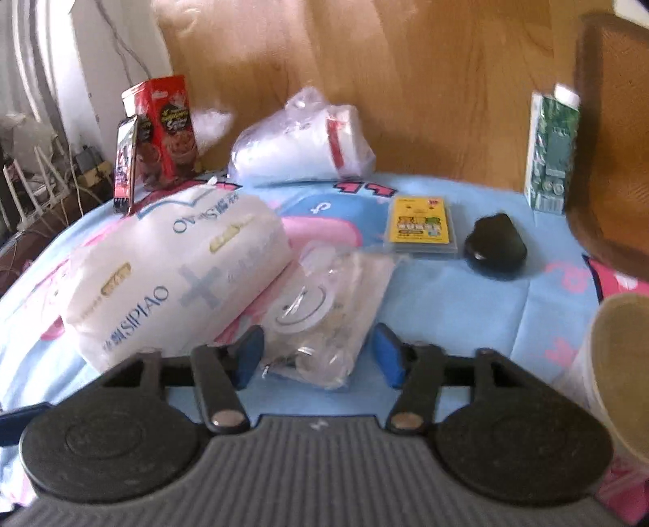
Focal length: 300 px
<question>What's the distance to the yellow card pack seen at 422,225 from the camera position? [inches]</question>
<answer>9.0 inches.</answer>
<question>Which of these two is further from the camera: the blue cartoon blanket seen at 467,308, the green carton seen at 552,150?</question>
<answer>The green carton.</answer>
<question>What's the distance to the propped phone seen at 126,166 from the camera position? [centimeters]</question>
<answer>40.2 centimeters.</answer>
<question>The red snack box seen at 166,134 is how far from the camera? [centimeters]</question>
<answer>41.5 centimeters.</answer>
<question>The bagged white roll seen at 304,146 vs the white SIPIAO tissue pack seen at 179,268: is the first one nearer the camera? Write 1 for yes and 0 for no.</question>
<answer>0</answer>
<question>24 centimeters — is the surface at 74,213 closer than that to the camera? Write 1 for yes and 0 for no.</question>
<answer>0</answer>
